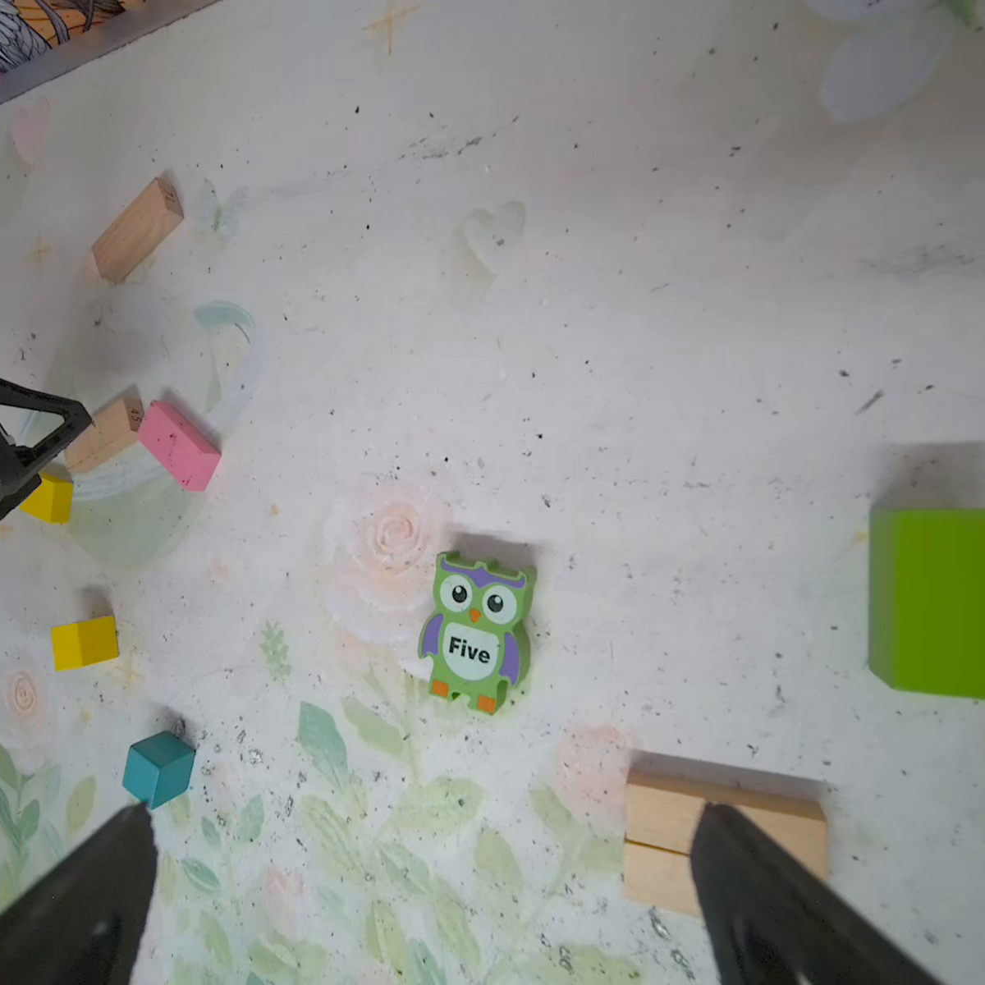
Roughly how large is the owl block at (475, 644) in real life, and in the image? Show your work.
Real size ≈ 6.4 cm
Edges: (465, 695), (492, 561)
Size in pixels = sqrt((492 - 465)^2 + (695 - 561)^2) = 137 px
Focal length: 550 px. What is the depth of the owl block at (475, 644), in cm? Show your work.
Depth = focal length * real size / size in pixels = 550 * 6.4 / 137 = 25.7 cm
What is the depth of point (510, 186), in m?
0.280
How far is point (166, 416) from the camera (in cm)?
36.7
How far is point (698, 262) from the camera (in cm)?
24.4
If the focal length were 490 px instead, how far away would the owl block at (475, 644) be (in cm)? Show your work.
Depth = focal length * real size / size in pixels = 490 * 6.4 / 137 = 22.9 cm
